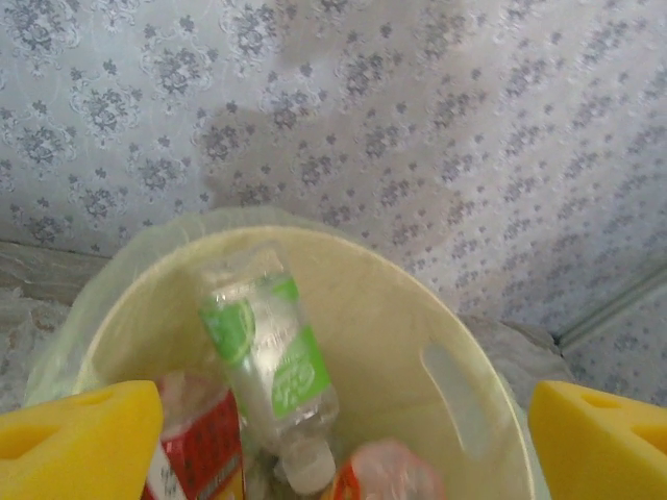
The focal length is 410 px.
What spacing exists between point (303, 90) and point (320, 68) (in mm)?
29

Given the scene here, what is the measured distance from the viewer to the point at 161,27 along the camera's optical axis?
367 millimetres

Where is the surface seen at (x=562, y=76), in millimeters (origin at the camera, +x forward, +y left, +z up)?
(460, -255, 198)

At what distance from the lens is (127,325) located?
0.743 ft

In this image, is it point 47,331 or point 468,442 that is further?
point 47,331

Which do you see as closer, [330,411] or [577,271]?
[330,411]

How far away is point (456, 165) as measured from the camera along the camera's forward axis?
1.751ft

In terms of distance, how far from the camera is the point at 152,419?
0.091m

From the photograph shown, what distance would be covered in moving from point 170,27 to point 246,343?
30.6 cm

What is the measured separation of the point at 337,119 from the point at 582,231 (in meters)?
0.478

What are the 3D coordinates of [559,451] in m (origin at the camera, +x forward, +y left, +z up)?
(0.081, -0.044, -0.040)

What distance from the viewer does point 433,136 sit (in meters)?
0.496

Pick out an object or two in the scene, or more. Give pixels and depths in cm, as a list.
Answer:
- green bottle [273,365]: 23.3 cm

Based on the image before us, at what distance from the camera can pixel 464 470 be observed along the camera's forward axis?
0.918 feet

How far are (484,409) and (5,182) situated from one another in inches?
21.31

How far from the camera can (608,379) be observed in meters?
0.847

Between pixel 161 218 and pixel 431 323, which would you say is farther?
pixel 161 218

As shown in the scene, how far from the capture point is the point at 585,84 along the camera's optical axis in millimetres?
473
